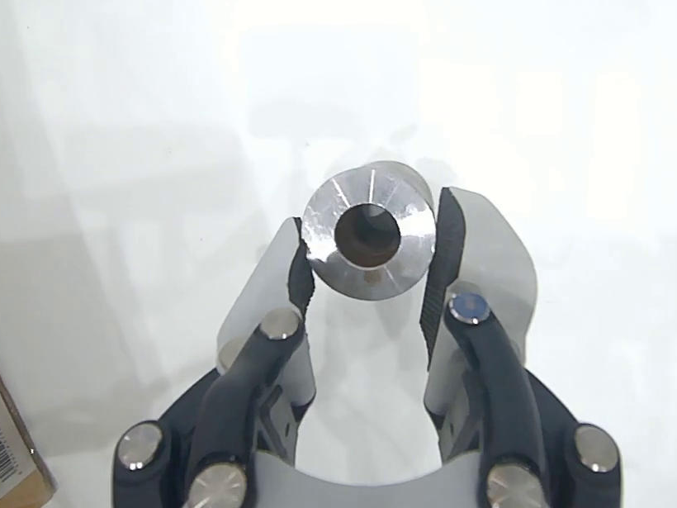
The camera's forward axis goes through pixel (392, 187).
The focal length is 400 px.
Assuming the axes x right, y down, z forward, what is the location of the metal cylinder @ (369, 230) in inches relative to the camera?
(-0.1, 0.3, 4.3)
